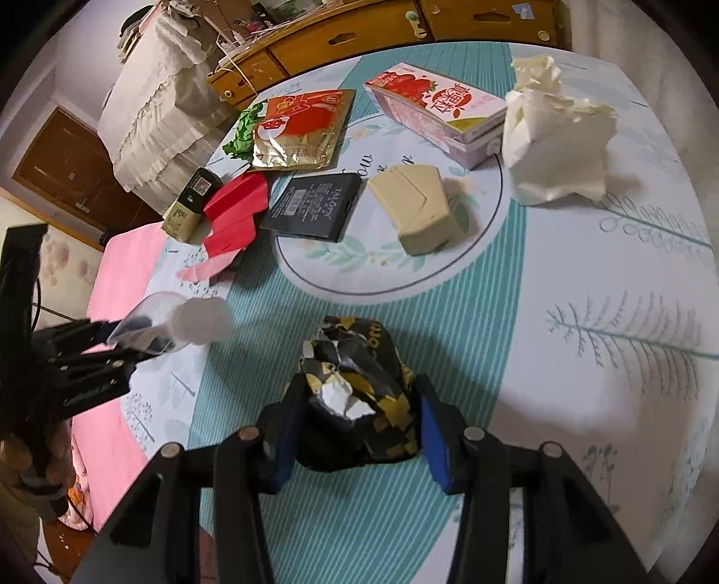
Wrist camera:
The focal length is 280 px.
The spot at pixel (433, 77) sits 6.1 inches from the camera.
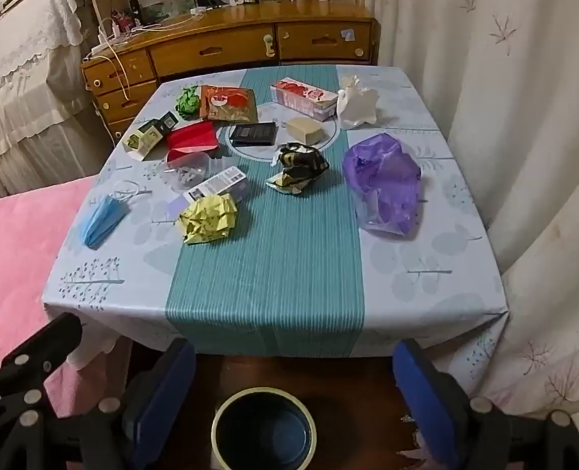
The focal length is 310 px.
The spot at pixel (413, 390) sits 3.6 inches from the camera.
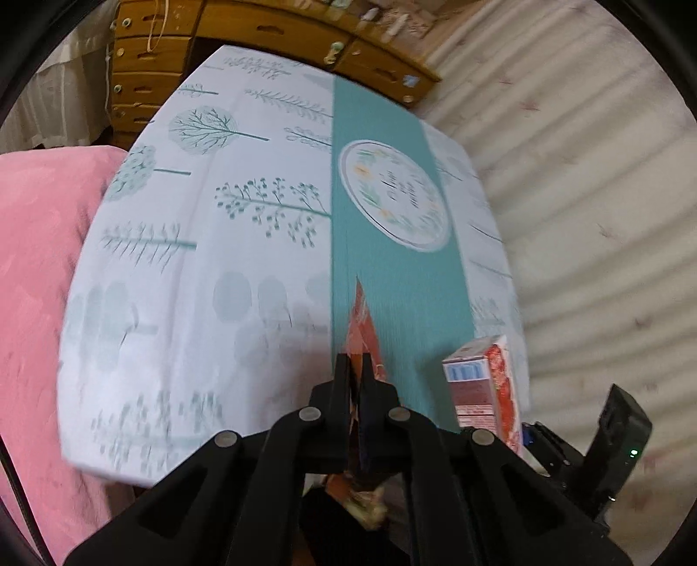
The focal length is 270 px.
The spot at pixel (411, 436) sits 2.6 inches from the camera.
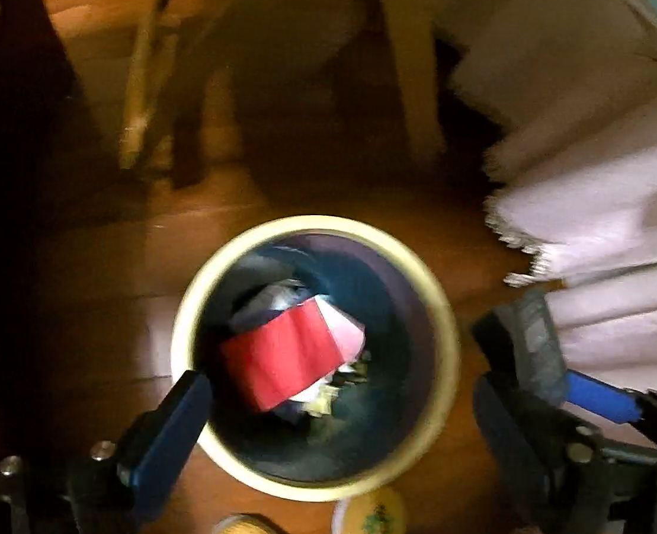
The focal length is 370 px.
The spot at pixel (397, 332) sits 15.0 inches from the camera.
